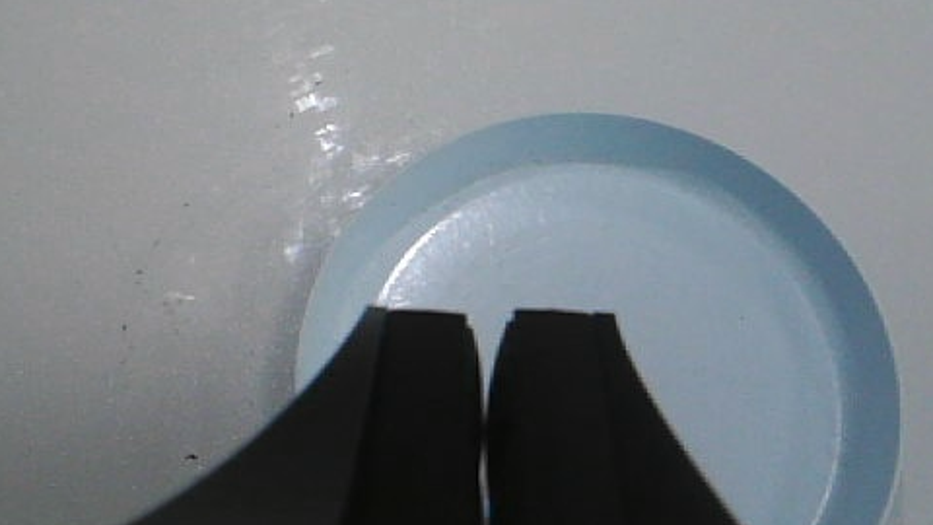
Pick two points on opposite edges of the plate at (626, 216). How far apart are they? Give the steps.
Real size ≈ 18.9 cm
Edges: (368, 204), (899, 435)
Size in the image = √((899 − 368)² + (435 − 204)²) = 579 px
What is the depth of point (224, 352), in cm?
31.8
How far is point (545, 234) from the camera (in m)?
0.343
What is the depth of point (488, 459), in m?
0.095
